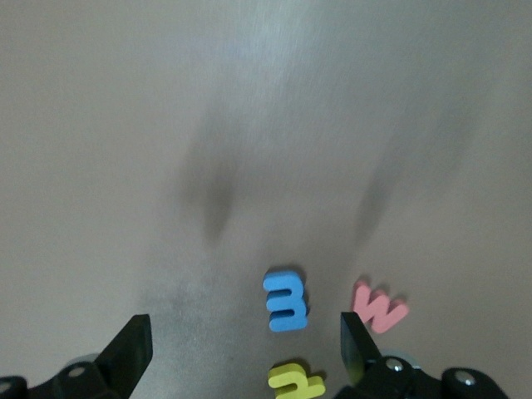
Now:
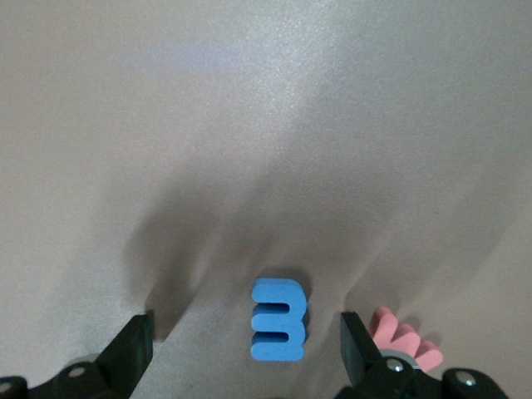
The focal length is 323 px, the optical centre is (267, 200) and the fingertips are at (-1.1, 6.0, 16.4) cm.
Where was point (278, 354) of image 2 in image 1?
[289, 325]
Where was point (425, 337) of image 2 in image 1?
[394, 297]
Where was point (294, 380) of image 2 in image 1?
[304, 342]
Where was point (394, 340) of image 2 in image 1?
[369, 303]
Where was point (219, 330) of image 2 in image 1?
[244, 314]
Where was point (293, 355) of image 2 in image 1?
[299, 324]
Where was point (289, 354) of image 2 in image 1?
[297, 324]
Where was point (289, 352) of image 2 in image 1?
[297, 323]
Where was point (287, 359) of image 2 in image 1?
[296, 328]
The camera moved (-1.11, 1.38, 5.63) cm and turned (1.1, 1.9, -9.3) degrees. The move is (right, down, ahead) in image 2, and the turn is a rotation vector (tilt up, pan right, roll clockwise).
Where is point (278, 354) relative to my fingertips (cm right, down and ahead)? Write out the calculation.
Same point in image 1: (289, 325)
Lens distortion: small
Without the rotation = (289, 325) rotated by (-1.1, -1.9, 9.3) degrees = (257, 333)
Disparity in x = 257 - 278 = -21 px
Pixels from centre = 257 - 267 = -10 px
Depth = (focal length * move right - pixels from centre * move ahead) / disparity = (323 * (-1.11) - (-10) * 5.63) / (-21) = (-358.53 - (-56.3)) / (-21) = -302.23 / (-21) = 14.4 cm
Right of the camera = (x - centre x) * depth / focal length = (278 - 267) * 14.4 / 323 = 0.5 cm
Down from the camera = (y - centre y) * depth / focal length = (354 - 200) * 14.4 / 323 = 6.9 cm
From the fingertips = (right, down, depth) - fingertips = (0.5, 6.9, 14.4) - (-1.1, 6.0, 16.4) = (1.6, 0.9, -2.0) cm
If I closed now, would that point be between the fingertips? yes
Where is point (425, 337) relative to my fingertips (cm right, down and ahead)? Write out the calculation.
Same point in image 1: (394, 297)
Lens distortion: small
Without the rotation = (394, 297) rotated by (-1.1, -1.9, 9.3) degrees = (365, 321)
Disparity in x = 365 - 425 = -60 px
Pixels from centre = 365 - 267 = 98 px
Depth = (focal length * move right - pixels from centre * move ahead) / disparity = (323 * (-1.11) - 98 * 5.63) / (-60) = (-358.53 - 551.74) / (-60) = -910.27 / (-60) = 15.2 cm
Right of the camera = (x - centre x) * depth / focal length = (425 - 267) * 15.2 / 323 = 7.4 cm
Down from the camera = (y - centre y) * depth / focal length = (337 - 200) * 15.2 / 323 = 6.4 cm
From the fingertips = (right, down, depth) - fingertips = (7.4, 6.4, 15.2) - (-1.1, 6.0, 16.4) = (8.5, 0.4, -1.2) cm
If I closed now, would that point be between the fingertips? no
